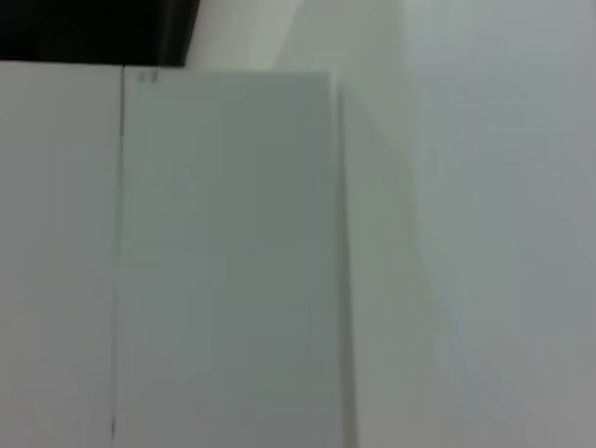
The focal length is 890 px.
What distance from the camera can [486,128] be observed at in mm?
759

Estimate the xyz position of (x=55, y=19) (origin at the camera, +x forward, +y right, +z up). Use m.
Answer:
(4.045, -1.098, 0.924)

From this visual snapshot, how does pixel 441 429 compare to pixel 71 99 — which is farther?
pixel 71 99

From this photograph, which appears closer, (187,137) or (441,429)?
(441,429)

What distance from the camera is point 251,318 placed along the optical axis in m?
1.101

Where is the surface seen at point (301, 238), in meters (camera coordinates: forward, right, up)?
(1.137, 0.005, -0.019)

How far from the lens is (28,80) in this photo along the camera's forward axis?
1121mm

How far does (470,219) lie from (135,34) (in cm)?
348.9

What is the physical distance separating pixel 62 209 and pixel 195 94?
0.227 m

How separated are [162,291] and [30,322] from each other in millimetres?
156

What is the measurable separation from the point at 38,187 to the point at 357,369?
44.9 centimetres

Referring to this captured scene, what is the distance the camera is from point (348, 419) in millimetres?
1093

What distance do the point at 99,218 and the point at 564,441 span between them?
2.141 ft

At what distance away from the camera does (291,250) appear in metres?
1.131

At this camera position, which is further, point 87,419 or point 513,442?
point 87,419

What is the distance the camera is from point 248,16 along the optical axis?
1.720 metres

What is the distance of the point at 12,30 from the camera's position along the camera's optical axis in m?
4.054

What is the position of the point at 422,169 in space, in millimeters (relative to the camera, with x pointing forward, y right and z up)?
(897, 126, 55)

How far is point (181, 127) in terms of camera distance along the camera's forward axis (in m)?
1.146

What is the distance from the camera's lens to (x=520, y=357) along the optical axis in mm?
700

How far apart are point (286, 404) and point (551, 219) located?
0.520 meters
